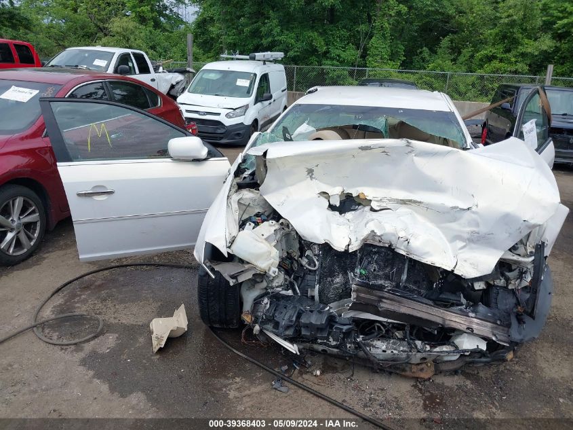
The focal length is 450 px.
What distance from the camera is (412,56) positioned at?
20859 mm

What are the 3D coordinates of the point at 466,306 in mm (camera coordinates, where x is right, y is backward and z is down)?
(1171, -2906, 594)

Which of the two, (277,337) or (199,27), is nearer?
(277,337)

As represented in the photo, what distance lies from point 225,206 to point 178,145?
1082 mm

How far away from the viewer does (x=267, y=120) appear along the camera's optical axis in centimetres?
1105

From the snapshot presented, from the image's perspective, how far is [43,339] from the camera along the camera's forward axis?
10.7ft

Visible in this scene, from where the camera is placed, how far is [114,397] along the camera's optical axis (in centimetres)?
277

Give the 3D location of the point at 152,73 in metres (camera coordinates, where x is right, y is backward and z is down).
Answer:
(-3.31, -11.02, -3.49)

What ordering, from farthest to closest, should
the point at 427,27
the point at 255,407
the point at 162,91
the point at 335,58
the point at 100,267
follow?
the point at 427,27
the point at 335,58
the point at 162,91
the point at 100,267
the point at 255,407

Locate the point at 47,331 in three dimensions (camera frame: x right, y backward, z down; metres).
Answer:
(-1.80, -3.38, 0.88)

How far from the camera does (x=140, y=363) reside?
10.1 feet

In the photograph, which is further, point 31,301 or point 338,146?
point 31,301

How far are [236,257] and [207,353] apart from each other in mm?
772

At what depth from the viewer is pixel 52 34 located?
21.7 metres

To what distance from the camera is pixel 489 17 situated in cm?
1880

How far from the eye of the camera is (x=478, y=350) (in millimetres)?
2764

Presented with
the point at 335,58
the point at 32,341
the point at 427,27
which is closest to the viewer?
the point at 32,341

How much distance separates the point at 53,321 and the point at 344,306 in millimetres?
2299

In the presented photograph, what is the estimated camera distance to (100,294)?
3.90 metres

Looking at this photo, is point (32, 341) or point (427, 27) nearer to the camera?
point (32, 341)

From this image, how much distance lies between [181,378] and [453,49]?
20868 mm

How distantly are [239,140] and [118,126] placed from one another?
223 inches

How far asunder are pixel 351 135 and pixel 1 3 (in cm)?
1686
